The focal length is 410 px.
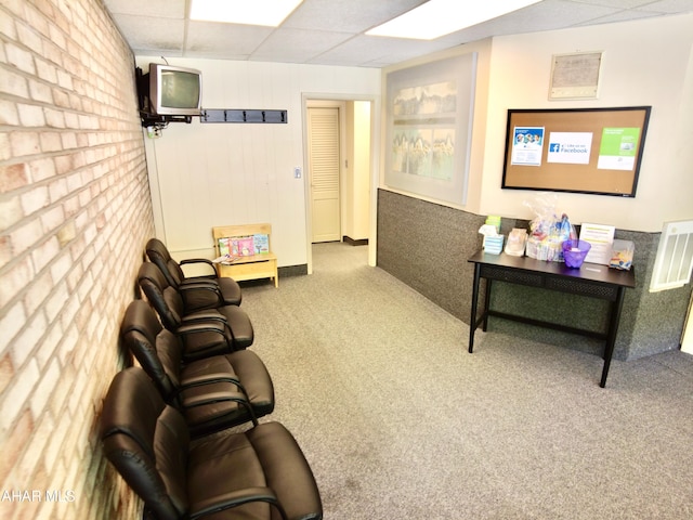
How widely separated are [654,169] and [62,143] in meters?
3.34

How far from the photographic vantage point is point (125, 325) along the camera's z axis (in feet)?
5.99

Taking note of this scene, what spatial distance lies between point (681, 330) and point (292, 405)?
10.2 ft

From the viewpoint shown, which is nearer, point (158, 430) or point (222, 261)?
point (158, 430)

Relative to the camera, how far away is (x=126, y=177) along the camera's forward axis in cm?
264

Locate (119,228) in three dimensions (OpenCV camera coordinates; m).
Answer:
(-1.22, -0.17, 2.20)

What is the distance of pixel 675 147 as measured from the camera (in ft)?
8.91

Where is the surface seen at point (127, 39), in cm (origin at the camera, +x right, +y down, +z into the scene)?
(-176, -176, 329)

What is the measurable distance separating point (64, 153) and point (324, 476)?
184 centimetres

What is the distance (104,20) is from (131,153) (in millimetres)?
905

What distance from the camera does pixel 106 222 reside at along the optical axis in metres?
1.86

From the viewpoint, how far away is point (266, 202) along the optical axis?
4.80 metres

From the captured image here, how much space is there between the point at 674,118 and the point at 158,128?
4255mm

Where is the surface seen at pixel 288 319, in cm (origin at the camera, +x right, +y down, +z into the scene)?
(-56, 57, 394)

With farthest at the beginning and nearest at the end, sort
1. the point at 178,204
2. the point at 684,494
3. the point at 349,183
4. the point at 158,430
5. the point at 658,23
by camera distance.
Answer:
1. the point at 349,183
2. the point at 178,204
3. the point at 658,23
4. the point at 684,494
5. the point at 158,430

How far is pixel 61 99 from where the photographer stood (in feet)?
4.41

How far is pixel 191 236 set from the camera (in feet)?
15.0

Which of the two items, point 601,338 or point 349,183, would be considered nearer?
point 601,338

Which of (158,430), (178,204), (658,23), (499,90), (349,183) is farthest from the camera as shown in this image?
(349,183)

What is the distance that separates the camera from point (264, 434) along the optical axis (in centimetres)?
177

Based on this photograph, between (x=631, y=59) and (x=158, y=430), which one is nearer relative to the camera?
(x=158, y=430)

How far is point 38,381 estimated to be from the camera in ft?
2.94

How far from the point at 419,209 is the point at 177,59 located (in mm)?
2892
